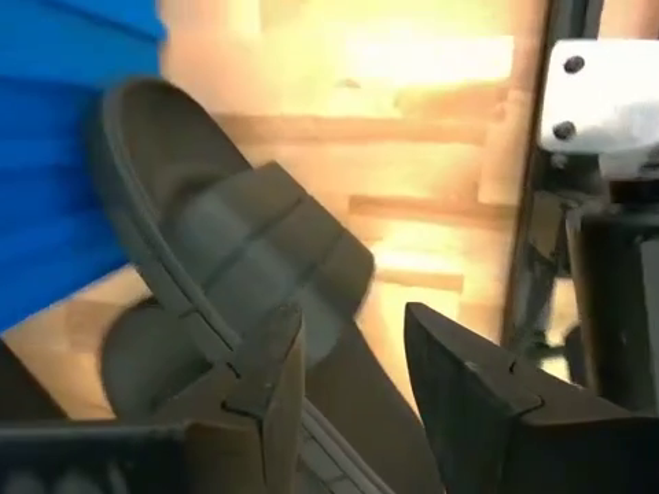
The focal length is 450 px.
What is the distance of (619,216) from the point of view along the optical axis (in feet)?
0.369

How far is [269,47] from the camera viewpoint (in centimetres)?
24.9

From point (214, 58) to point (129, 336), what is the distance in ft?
0.590

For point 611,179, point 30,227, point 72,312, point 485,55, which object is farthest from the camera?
point 72,312

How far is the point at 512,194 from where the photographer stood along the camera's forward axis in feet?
0.817

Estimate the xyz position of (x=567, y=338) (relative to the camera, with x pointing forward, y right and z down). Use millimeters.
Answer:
(240, 127, 49)

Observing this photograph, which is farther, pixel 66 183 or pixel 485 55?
pixel 485 55

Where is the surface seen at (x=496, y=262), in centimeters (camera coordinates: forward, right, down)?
(26.0, 9.6, 0.9)

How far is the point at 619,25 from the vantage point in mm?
210

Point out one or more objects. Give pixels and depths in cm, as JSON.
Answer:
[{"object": "black slide", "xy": [234, 254], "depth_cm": 17.6}]

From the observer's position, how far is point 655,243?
3.95 inches

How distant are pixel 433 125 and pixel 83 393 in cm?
31.4

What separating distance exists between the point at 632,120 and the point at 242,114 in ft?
0.657

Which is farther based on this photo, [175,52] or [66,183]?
[175,52]

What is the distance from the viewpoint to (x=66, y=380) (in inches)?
13.13

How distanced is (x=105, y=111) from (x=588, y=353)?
190mm

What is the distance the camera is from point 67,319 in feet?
1.047

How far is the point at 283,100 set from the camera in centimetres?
25.5
